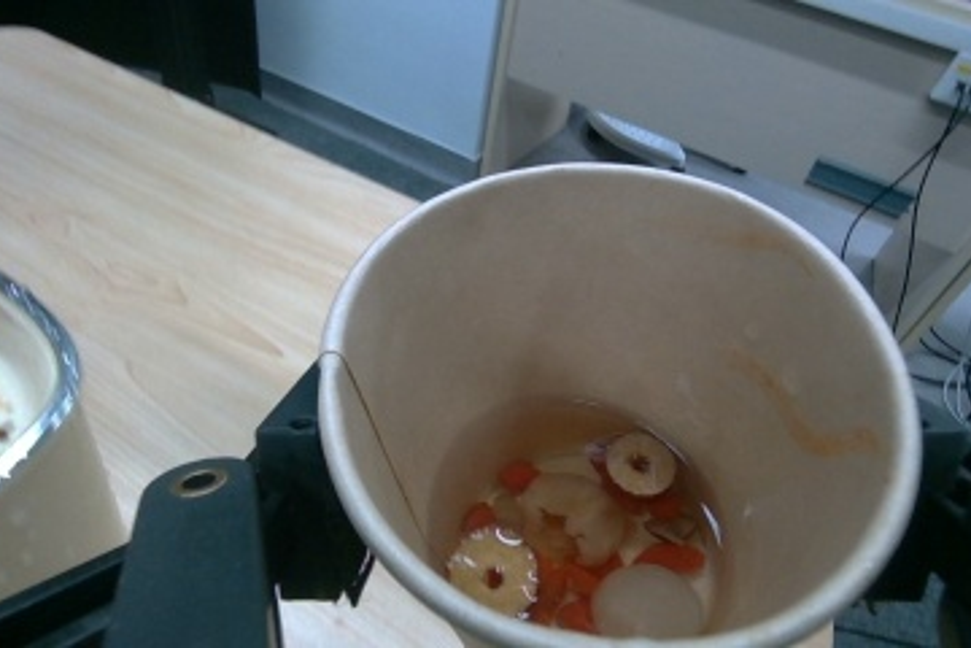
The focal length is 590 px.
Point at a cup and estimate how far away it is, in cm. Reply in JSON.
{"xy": [621, 406], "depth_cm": 14.3}
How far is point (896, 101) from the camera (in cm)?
114.2
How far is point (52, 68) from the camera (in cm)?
51.3
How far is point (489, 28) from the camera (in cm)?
140.0
